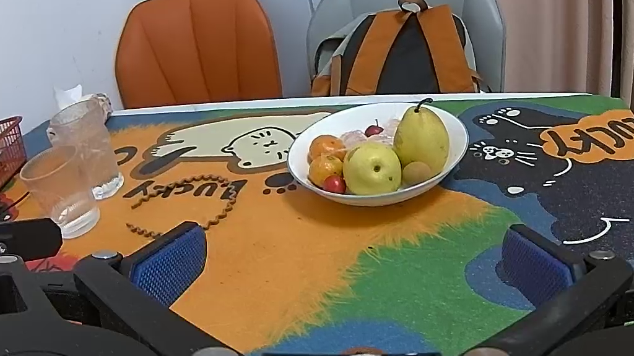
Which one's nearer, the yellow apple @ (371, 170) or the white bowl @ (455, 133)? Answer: The yellow apple is in front.
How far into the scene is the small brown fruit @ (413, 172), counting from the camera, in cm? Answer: Around 45.9 cm.
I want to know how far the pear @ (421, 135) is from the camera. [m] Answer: Depth: 0.466 m.
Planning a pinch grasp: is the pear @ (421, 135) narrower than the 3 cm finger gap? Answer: No
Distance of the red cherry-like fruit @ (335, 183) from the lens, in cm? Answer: 47.6 cm or so.
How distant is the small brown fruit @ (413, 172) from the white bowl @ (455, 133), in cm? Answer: That's roughly 9.5 cm.
